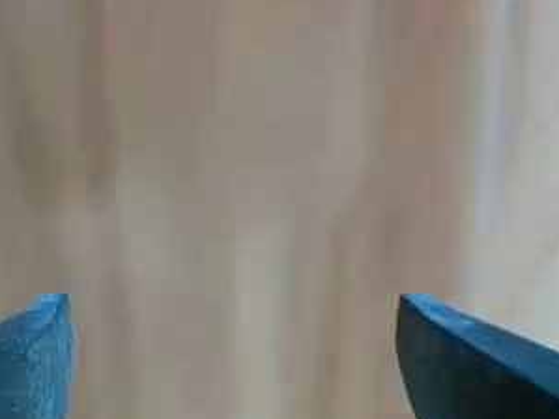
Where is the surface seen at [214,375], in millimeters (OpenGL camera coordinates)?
(-22, -56, -204)

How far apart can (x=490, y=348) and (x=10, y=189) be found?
139 mm

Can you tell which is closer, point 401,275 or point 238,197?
point 238,197

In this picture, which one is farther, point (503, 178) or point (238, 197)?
point (503, 178)

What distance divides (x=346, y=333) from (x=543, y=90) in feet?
0.327

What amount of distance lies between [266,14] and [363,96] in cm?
3.9

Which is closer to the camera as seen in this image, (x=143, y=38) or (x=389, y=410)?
(x=143, y=38)

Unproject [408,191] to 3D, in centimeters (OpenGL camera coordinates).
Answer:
(4.0, 0.6, -20.3)

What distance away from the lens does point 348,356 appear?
21.5 cm

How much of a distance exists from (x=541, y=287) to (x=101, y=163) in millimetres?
156

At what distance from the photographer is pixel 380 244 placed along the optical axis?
8.10 inches

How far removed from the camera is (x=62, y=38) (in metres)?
0.164

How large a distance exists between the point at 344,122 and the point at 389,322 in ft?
0.235

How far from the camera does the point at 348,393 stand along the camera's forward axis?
0.219 meters

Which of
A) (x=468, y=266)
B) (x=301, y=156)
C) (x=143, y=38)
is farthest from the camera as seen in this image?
(x=468, y=266)

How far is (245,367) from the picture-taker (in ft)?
0.676

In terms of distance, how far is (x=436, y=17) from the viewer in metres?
0.190

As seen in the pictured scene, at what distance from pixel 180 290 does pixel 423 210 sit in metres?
0.083

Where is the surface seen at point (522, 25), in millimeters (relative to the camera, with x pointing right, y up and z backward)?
(73, 56, -197)

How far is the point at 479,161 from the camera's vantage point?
0.207 meters

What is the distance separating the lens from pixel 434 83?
19.6 centimetres

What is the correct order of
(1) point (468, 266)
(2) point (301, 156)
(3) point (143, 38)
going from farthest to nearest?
(1) point (468, 266)
(2) point (301, 156)
(3) point (143, 38)

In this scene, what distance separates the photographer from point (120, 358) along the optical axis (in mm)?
194
